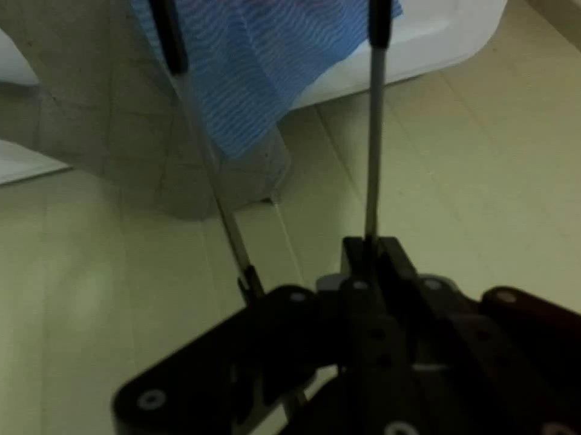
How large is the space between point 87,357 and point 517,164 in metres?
0.469

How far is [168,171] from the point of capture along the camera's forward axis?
391mm

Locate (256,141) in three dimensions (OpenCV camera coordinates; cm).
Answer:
(-3.0, -6.7, 39.0)

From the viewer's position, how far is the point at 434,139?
1.639 feet

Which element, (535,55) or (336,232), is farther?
(535,55)

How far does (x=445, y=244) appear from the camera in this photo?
433mm

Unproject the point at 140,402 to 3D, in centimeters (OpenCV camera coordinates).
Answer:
(-2.8, 3.5, 8.3)

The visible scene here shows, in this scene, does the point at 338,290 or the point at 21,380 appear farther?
the point at 21,380

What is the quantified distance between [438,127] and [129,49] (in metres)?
0.347

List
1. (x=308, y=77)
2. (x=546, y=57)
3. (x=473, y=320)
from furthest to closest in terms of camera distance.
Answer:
1. (x=546, y=57)
2. (x=308, y=77)
3. (x=473, y=320)

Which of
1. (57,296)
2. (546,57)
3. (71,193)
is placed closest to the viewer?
(57,296)

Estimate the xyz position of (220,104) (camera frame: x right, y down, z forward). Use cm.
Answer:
(-5.4, -8.8, 34.3)

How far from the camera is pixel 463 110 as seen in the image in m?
0.518

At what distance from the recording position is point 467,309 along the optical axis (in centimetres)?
11.9

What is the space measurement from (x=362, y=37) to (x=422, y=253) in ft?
0.676

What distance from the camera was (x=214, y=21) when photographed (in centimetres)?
28.7

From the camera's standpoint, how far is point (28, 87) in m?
0.328

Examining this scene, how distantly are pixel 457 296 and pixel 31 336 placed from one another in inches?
16.32

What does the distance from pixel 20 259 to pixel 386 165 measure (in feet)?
1.306

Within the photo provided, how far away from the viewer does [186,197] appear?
425 millimetres

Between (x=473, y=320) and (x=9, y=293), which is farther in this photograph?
(x=9, y=293)

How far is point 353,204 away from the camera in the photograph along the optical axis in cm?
46.2

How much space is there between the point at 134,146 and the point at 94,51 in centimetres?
8.5
